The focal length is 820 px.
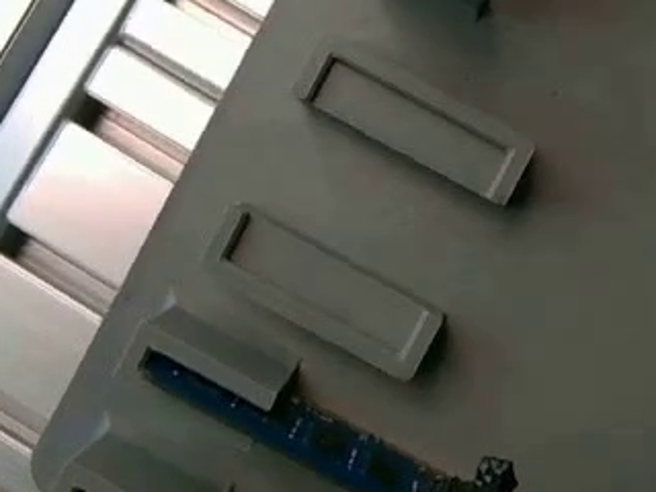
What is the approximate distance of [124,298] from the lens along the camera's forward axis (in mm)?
214

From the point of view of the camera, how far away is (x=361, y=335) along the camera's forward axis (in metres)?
0.20

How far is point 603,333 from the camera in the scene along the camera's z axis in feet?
0.66

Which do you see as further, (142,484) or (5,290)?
(5,290)

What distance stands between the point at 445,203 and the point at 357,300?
3.3 cm

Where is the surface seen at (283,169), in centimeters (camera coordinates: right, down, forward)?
(-1.1, -2.0, 20.7)

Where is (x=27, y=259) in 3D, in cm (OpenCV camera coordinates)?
(-7.9, 0.3, 22.5)

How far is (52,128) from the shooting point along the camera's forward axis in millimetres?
219

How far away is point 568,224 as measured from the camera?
19.9 centimetres

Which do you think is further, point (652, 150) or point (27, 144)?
point (27, 144)

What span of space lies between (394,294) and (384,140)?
0.121 feet

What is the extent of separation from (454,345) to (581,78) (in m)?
0.07

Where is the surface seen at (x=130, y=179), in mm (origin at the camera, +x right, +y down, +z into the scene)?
(-51, -18, 217)

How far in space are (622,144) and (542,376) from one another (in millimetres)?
61

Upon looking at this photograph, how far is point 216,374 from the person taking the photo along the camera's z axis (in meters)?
0.19

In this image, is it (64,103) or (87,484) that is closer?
(87,484)

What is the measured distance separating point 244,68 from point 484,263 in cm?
7.8

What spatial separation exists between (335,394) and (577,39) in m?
0.11

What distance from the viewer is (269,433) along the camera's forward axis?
188 millimetres

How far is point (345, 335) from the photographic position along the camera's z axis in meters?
0.20

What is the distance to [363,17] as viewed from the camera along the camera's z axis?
0.661 feet
